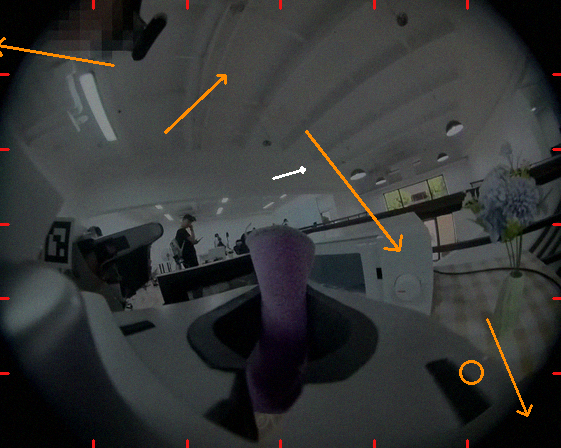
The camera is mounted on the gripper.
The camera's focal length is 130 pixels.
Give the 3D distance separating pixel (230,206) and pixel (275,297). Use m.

6.05

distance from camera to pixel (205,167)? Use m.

2.86

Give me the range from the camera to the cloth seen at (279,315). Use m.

0.08

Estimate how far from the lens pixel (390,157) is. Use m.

4.31

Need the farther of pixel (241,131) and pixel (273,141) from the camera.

pixel (273,141)

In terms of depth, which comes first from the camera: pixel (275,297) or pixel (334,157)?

pixel (275,297)

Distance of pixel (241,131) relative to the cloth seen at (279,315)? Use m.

3.68

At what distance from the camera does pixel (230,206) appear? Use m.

5.66

